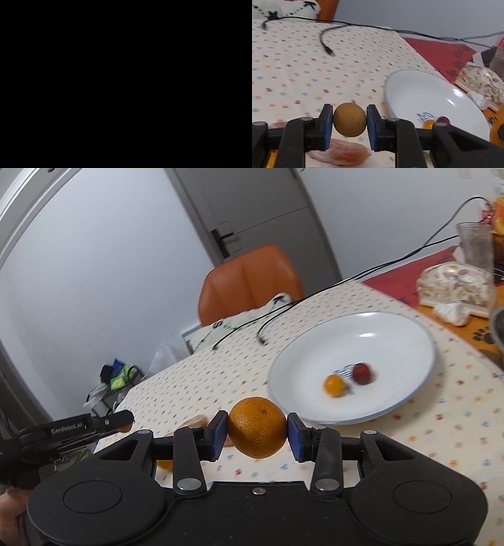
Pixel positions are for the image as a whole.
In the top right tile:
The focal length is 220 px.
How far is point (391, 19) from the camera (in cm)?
136.1
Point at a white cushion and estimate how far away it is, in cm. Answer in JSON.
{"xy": [256, 4], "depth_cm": 73.3}
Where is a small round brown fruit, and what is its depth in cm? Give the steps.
Position in the image: (349, 119)
Edges: (350, 102), (350, 137)
Size in pixels = 137 - 102 = 35 px
True size ≈ 2.3 cm
Distance = focal length * true size / size in pixels = 220 * 2.3 / 35 = 14.5 cm
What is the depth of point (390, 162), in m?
0.25
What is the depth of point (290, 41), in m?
0.43
